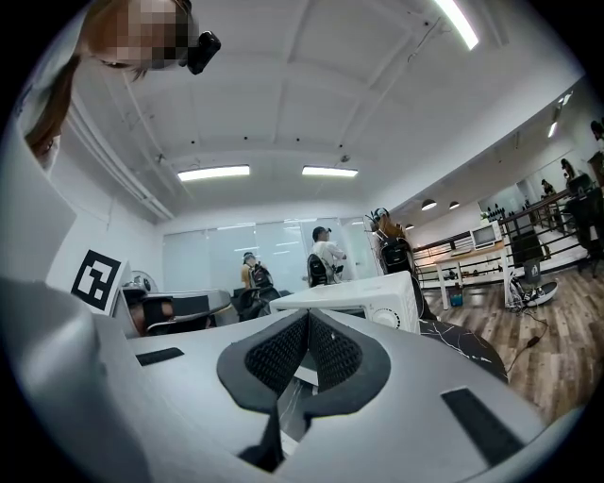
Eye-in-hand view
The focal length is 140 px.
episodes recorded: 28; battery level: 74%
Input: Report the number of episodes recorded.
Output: 28 episodes
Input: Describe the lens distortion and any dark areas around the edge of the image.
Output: The view is strongly curved like a fisheye lens, with black corners around it.
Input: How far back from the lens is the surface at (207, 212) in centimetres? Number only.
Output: 305
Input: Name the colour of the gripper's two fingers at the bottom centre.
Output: Black or dark grey
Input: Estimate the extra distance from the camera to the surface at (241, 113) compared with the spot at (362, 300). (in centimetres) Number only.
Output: 161
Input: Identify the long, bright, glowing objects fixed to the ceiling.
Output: Ceiling lights
